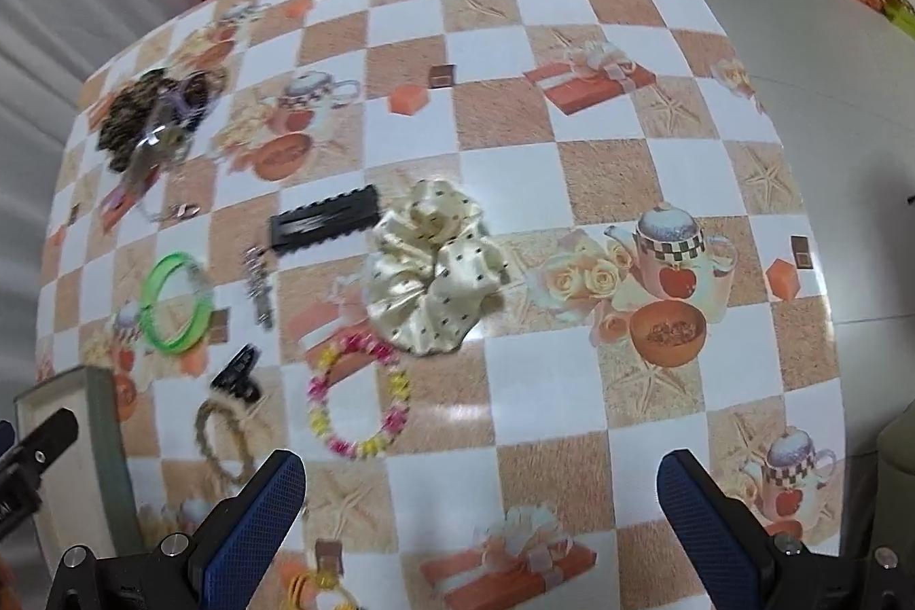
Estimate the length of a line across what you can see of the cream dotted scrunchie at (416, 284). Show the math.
Actual size ≈ 9.4 cm
Edge pixels: (382, 336), (476, 204)
Size in pixels = √((476 − 382)² + (336 − 204)²) = 162 px
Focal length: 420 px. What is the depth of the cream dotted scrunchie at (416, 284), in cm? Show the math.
Distance = focal length × actual size / size in pixels = 420 × 9.4 / 162 = 24.4 cm
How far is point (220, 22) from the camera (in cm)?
30.3
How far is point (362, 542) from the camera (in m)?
0.232
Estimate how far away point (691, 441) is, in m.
0.229
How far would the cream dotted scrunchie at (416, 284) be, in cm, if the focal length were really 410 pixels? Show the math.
Distance = focal length × actual size / size in pixels = 410 × 9.4 / 162 = 23.8 cm
